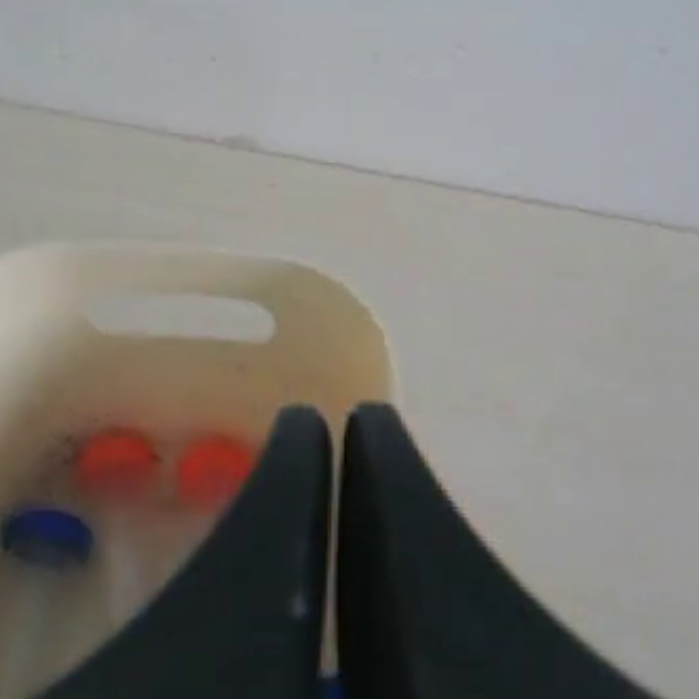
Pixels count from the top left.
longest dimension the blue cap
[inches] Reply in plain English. Roughly 1.5 inches.
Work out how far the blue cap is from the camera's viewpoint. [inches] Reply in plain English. I'd estimate 17.7 inches.
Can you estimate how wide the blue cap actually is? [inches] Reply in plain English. Something like 1.1 inches.
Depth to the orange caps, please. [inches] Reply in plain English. 19.0 inches from the camera.
